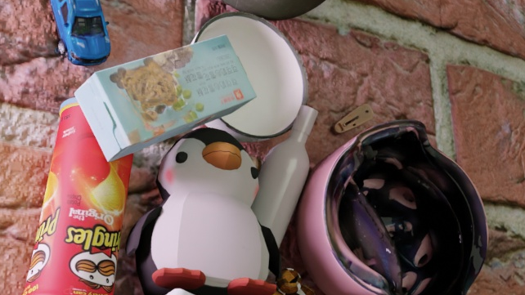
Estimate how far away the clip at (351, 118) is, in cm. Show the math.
Edge pixels: (333, 130), (373, 109)
True size ≈ 6.0 cm
Size in the image = √((373 − 333)² + (130 − 109)²) = 45 px
Focal length ≈ 750 px
Distance = focal length × true size / size in the image = 750 × 6.0 / 45 = 100.0 cm
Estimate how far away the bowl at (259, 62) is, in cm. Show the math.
Edge pixels: (248, 13), (248, 142)
True size ≈ 14.9 cm
Size in the image = 142 − 13 = 129 px
Distance = focal length × true size / size in the image = 750 × 14.9 / 129 = 86.6 cm
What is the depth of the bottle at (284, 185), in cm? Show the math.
Edge pixels: (310, 106), (263, 232)
True size ≈ 15.0 cm
Size in the image = √((310 − 263)² + (232 − 106)²) = 134 px
Distance = focal length × true size / size in the image = 750 × 15.0 / 134 = 84.0 cm
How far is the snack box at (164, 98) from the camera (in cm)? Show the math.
Edge pixels: (88, 122), (241, 63)
True size ≈ 16.2 cm
Size in the image = √((241 − 88)² + (122 − 63)²) = 164 px
Distance = focal length × true size / size in the image = 750 × 16.2 / 164 = 74.1 cm
